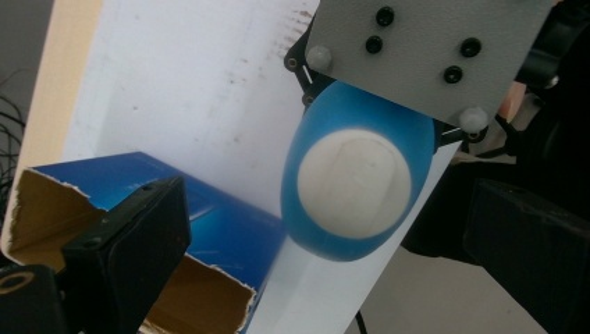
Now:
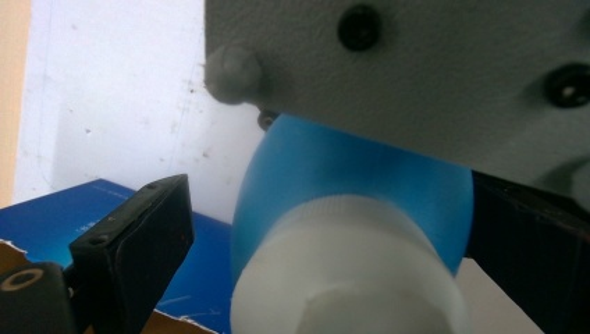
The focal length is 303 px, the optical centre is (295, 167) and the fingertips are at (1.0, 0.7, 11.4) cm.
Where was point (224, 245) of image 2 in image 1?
[246, 219]
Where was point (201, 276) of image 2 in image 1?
[227, 238]
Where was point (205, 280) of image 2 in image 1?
[230, 242]
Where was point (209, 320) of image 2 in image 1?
[234, 271]
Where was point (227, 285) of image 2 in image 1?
[248, 250]
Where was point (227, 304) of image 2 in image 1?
[250, 262]
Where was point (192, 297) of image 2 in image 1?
[220, 252]
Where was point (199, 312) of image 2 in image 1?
[226, 264]
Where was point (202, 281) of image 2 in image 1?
[228, 243]
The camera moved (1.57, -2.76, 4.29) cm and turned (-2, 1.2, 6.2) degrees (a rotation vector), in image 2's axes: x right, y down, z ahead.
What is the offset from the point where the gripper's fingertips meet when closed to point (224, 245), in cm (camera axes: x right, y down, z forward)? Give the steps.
Match in image 1: (246, 219)
Lens distortion: small
With the camera's turn undone = (246, 219) rotated by (2, -1.2, -6.2) degrees = (245, 214)
Shift in y = 214 - 245 = -31 px
Pixels from centre = 214 - 167 = 47 px
Depth = (focal length · move down - pixels from centre · move ahead) / shift = (303 · (-2.76) - 47 · 4.29) / (-31) = (-836.28 - 201.63) / (-31) = -1037.91 / (-31) = 33.5 cm
Right of the camera = (x - centre x) · depth / focal length = (224 - 295) · 33.5 / 303 = -7.8 cm
Down from the camera = (y - centre y) · depth / focal length = (245 - 167) · 33.5 / 303 = 8.6 cm
Offset = (right, down, depth) - fingertips = (-7.8, 8.6, 33.5) - (1.0, 0.7, 11.4) = (-8.8, 7.9, 22.1) cm
Between the fingers? no
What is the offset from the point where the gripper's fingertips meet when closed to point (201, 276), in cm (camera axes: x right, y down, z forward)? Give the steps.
Match in image 1: (227, 238)
Lens distortion: small
With the camera's turn undone = (227, 238) rotated by (2, -1.2, -6.2) degrees = (228, 234)
Shift in y = 234 - 276 = -42 px
Pixels from centre = 234 - 167 = 67 px
Depth = (focal length · move down - pixels from centre · move ahead) / shift = (303 · (-2.76) - 67 · 4.29) / (-42) = (-836.28 - 287.43) / (-42) = -1123.71 / (-42) = 26.8 cm
Right of the camera ≈ -8.4 cm
Down from the camera ≈ 9.7 cm
Offset = (right, down, depth) - fingertips = (-8.4, 9.7, 26.8) - (1.0, 0.7, 11.4) = (-9.4, 9.0, 15.4) cm
Between the fingers? no
